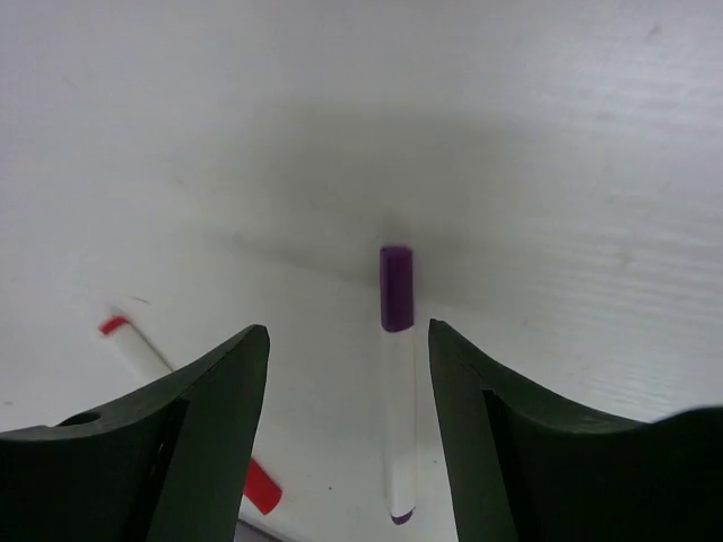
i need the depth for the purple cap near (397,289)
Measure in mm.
165mm
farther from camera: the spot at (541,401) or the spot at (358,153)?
The spot at (358,153)
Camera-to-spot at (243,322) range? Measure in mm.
198mm
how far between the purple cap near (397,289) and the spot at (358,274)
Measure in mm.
18mm
